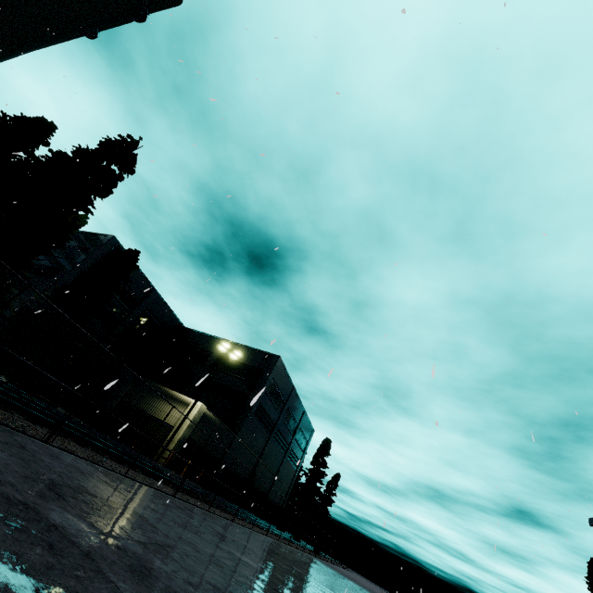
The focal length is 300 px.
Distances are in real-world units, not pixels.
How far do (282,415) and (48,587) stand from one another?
40475 millimetres

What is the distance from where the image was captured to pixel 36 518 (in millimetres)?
2430

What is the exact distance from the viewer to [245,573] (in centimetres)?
477

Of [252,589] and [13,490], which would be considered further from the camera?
[252,589]

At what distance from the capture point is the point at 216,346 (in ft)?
129

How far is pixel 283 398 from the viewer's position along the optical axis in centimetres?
3966

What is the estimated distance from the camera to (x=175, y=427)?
77.7 feet

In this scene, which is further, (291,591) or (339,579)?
(339,579)

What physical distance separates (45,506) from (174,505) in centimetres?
588

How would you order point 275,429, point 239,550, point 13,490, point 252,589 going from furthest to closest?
1. point 275,429
2. point 239,550
3. point 252,589
4. point 13,490

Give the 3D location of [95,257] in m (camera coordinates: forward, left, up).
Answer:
(30.45, 20.60, 4.04)

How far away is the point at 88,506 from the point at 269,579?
376cm

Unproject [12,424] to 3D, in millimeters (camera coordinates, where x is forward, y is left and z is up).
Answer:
(5922, 5672, -2563)

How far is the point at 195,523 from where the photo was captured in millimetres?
6656

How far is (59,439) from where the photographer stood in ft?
23.1

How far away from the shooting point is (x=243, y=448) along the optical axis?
106ft

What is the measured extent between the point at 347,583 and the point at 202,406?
15.2 meters

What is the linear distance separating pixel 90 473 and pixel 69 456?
80 cm

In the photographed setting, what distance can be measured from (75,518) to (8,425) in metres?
4.24

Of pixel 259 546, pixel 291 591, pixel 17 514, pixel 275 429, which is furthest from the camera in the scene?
pixel 275 429

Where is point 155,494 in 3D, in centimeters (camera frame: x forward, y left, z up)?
(749, 357, -500)

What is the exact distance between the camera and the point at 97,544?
8.59ft
